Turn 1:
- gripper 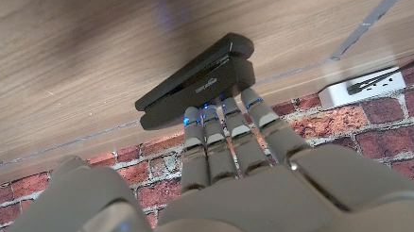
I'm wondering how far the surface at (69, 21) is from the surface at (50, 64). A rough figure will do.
Looks like 46 mm.
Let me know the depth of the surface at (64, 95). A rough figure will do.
The camera is 181 mm from the surface at (64, 95).
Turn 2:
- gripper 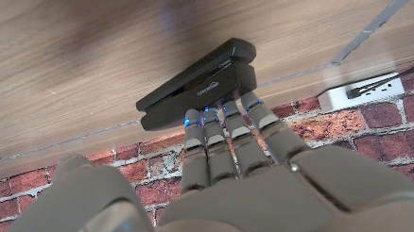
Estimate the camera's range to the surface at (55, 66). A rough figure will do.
Close to 140 mm.
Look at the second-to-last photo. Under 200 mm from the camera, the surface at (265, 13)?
Yes
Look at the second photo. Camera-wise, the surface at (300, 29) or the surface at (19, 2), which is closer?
the surface at (19, 2)
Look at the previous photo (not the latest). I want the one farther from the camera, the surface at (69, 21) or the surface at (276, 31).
It's the surface at (276, 31).
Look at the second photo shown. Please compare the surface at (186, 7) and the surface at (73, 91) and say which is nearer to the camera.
The surface at (186, 7) sits closer.
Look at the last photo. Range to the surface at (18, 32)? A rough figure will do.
It's 107 mm away.
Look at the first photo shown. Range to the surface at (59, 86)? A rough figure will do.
About 165 mm.
